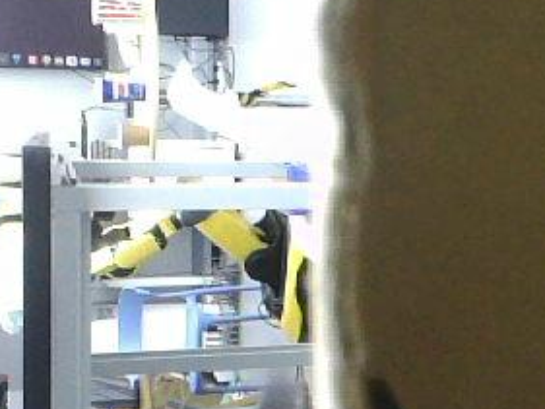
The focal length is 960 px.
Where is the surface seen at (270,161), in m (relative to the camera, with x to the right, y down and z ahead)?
(-0.004, -0.108, 2.420)

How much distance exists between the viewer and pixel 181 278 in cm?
564.6

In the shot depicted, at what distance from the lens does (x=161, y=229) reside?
11.585ft

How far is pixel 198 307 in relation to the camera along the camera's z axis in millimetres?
5048

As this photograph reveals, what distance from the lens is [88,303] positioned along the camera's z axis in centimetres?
186.0

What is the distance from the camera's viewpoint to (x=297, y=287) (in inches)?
141.09

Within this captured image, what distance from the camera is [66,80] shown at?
600.7 centimetres

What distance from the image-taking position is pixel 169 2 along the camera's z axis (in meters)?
5.947

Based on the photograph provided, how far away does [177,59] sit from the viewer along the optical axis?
6.063m

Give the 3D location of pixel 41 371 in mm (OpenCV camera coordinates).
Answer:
(-418, 304, 1771)

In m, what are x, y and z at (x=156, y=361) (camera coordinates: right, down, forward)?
(-0.346, 0.471, 2.888)

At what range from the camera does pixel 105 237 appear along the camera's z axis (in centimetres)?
357.7
